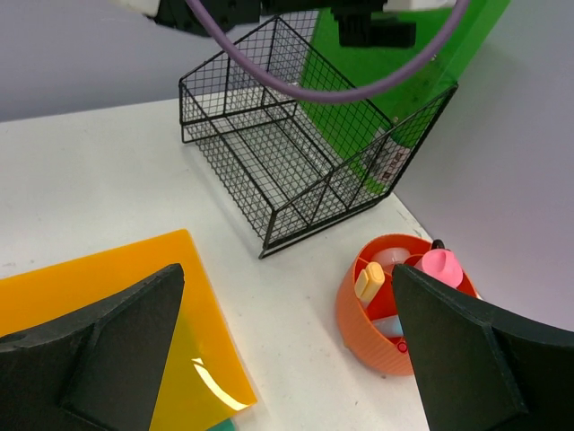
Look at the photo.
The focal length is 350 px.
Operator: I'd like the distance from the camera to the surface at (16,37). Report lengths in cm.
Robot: 49.7cm
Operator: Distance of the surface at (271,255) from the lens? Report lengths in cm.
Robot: 48.5cm
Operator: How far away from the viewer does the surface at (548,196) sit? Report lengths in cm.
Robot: 40.3cm
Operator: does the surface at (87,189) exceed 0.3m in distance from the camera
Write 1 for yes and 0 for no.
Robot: 1
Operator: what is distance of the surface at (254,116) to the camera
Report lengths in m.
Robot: 0.653m
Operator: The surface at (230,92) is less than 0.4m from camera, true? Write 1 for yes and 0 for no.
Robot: 0
